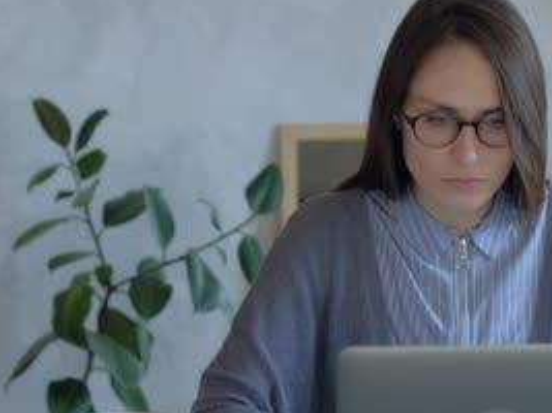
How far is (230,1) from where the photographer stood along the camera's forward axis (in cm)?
444

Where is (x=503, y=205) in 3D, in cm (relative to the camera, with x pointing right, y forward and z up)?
(31, 288, 0)

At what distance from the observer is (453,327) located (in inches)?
112

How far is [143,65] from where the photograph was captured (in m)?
4.44

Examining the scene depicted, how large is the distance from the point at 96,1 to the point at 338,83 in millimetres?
542

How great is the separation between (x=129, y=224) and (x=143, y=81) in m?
0.31

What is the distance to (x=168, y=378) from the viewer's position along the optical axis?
4547 millimetres

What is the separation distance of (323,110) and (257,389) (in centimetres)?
186

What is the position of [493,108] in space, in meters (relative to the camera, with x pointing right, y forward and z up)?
(0.28, 2.71, 0.13)

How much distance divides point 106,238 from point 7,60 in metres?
0.43

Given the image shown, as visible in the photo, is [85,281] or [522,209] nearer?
[522,209]

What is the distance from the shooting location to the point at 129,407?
4158mm

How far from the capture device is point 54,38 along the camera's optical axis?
4417 millimetres

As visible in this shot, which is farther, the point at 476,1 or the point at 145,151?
the point at 145,151

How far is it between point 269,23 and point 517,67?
1771 millimetres

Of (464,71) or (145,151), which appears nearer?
(464,71)

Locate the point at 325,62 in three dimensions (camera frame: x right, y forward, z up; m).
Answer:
(0.11, 4.46, 0.31)

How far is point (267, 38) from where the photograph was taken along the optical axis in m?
4.45

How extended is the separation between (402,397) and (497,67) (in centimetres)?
71

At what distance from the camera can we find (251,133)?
14.7ft

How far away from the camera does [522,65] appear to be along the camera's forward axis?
2.73 meters
